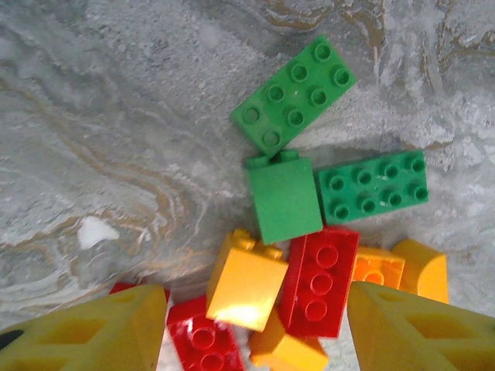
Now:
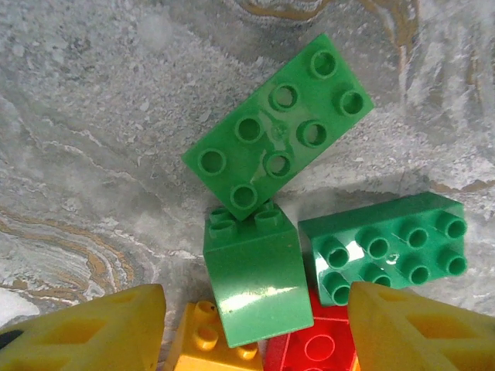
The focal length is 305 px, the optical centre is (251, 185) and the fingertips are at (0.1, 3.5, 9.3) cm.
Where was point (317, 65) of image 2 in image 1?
[319, 53]
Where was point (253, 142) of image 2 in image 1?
[279, 102]
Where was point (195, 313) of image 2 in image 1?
[235, 232]
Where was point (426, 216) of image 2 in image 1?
[398, 157]
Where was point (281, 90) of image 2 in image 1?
[297, 69]
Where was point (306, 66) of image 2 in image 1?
[312, 54]
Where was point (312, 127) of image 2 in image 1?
[317, 93]
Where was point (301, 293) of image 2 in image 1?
[314, 204]
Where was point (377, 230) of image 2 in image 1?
[364, 166]
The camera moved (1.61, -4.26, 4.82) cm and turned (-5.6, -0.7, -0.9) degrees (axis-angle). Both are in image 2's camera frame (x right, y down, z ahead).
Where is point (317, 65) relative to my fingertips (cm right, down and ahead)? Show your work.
In image 1: (319, 53)
Lens distortion: small
With the camera's turn undone = (319, 53) rotated by (5.6, 0.7, 0.9) degrees = (329, 17)
Shift in y = 17 - 65 = -48 px
Pixels from centre = 17 - 185 = -168 px
Depth = (focal length * move down - pixels from centre * move ahead) / shift = (305 * (-4.26) - (-168) * 4.82) / (-48) = (-1299.3 - (-809.76)) / (-48) = -489.54 / (-48) = 10.2 cm
Right of the camera = (x - centre x) * depth / focal length = (317 - 251) * 10.2 / 305 = 2.2 cm
Down from the camera = (y - centre y) * depth / focal length = (65 - 185) * 10.2 / 305 = -4.0 cm
Offset = (right, down, depth) - fingertips = (2.2, -4.0, 10.2) - (0.1, 3.5, 9.3) = (2.1, -7.5, 0.9) cm
Is that point where the fingertips would close? no
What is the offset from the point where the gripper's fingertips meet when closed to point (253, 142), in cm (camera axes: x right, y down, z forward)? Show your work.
In image 1: (279, 102)
Lens distortion: small
With the camera's turn undone = (279, 102) rotated by (5.6, 0.7, 0.9) degrees = (285, 69)
Shift in y = 69 - 142 = -73 px
Pixels from centre = 69 - 185 = -116 px
Depth = (focal length * move down - pixels from centre * move ahead) / shift = (305 * (-4.26) - (-116) * 4.82) / (-73) = (-1299.3 - (-559.12)) / (-73) = -740.18 / (-73) = 10.1 cm
Right of the camera = (x - centre x) * depth / focal length = (253 - 251) * 10.1 / 305 = 0.1 cm
Down from the camera = (y - centre y) * depth / focal length = (142 - 185) * 10.1 / 305 = -1.4 cm
Offset = (right, down, depth) - fingertips = (0.1, -1.4, 10.1) - (0.1, 3.5, 9.3) = (0.0, -4.9, 0.8) cm
Is that point where the fingertips would close? no
